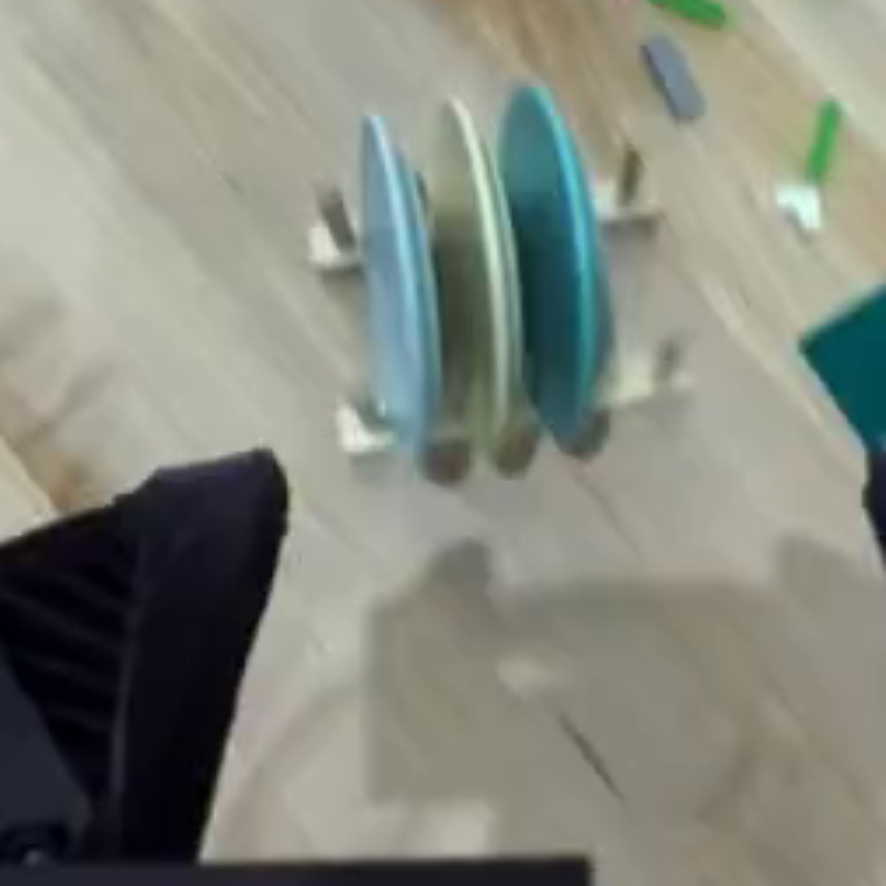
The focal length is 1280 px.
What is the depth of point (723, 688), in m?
0.450
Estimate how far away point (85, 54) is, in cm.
47.9
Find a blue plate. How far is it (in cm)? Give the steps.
Position in the image: (541, 169)
Opposite edges: (535, 87), (581, 442)
Apparent size = √((581 - 535)² + (442 - 87)²) = 358 px
Real size ≈ 11.3 cm
Distance = focal length · real size / apparent size = 1280 · 11.3 / 358 = 40.4 cm
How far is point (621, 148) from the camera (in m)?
0.483
